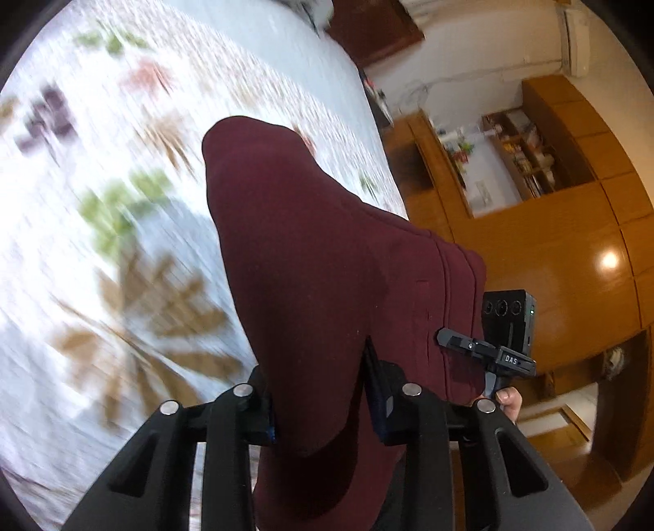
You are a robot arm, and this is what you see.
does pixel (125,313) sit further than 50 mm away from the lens yes
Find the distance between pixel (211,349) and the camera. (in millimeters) It's roughly 173 mm from the lens.
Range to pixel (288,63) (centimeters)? 45.5 cm from the camera.
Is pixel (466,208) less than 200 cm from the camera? yes
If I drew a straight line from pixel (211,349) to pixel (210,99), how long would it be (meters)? I'd say 0.301 m.
